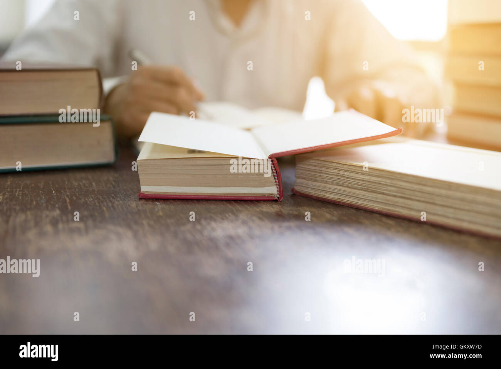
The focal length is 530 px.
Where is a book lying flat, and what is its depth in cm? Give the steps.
Pixel: (237, 154)
Endpoints: (139, 168), (400, 128)
Size in pixels = √((400 − 139)² + (168 − 128)²) = 264 px
Real size ≈ 22.3 cm
Depth = focal length × real size / size in pixels = 530 × 22.3 / 264 = 44.8 cm
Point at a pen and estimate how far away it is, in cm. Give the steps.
Pixel: (148, 61)
Endpoints: (130, 49), (212, 118)
Size in pixels = √((212 − 130)² + (118 − 49)²) = 107 px
Real size ≈ 14.6 cm
Depth = focal length × real size / size in pixels = 530 × 14.6 / 107 = 72.3 cm
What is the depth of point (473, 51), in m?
0.692
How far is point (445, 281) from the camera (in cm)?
34.6
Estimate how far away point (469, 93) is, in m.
0.705
